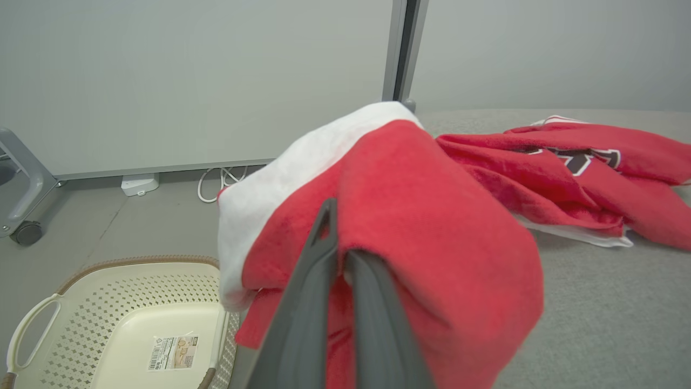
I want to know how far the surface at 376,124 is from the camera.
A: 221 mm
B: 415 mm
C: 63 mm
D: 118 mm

D: 118 mm

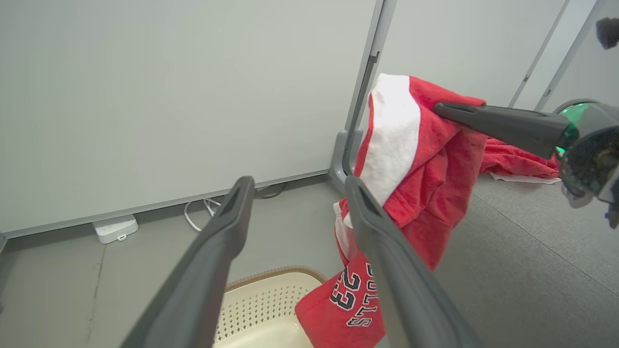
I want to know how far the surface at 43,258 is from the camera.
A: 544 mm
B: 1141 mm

A: 544 mm

